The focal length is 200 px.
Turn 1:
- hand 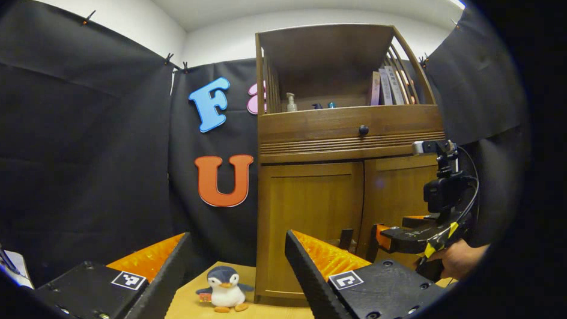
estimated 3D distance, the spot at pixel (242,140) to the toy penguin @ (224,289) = 71.5 cm
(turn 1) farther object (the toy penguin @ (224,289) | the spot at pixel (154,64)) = the spot at pixel (154,64)
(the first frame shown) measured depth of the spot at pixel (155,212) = 68.2 cm
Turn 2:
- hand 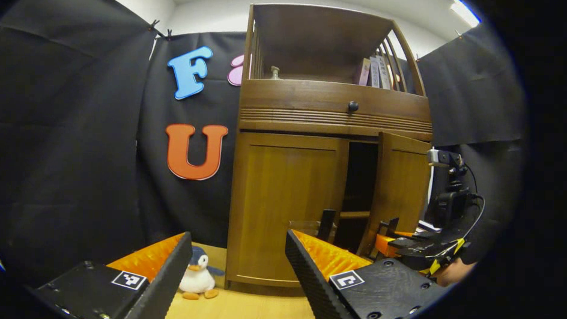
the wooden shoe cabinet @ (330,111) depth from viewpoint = 43.1 cm
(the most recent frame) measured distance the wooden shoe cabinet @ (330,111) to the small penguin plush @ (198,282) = 61.1 cm
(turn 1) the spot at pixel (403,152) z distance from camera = 42.7 cm
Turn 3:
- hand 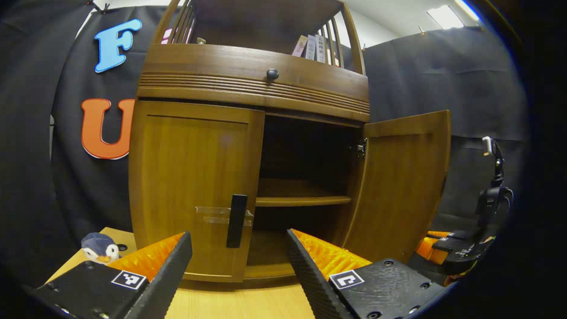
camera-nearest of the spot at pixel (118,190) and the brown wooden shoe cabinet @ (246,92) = the brown wooden shoe cabinet @ (246,92)
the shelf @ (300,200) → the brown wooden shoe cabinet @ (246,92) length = 28.2 cm
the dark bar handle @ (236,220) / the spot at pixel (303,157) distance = 42.7 cm
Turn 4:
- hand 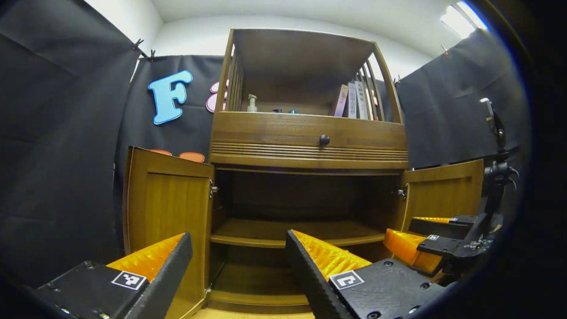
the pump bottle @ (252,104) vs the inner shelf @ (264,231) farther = the pump bottle
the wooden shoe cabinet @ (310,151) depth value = 44.8 cm
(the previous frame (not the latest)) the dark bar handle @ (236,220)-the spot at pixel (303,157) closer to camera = the dark bar handle @ (236,220)
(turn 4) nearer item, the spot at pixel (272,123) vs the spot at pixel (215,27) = the spot at pixel (272,123)
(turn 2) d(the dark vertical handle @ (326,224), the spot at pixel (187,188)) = 64.4 cm
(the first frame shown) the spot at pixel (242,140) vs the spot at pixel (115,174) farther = the spot at pixel (242,140)
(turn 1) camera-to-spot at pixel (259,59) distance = 55.7 cm
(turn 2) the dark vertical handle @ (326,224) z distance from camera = 42.4 cm
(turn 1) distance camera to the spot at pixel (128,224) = 54.5 cm
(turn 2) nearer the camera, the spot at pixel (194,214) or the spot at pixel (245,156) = the spot at pixel (245,156)
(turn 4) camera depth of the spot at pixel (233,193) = 71.1 cm
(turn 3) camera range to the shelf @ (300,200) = 42.1 cm
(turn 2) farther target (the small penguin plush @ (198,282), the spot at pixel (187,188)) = the spot at pixel (187,188)
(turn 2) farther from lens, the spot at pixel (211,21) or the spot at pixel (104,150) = the spot at pixel (211,21)
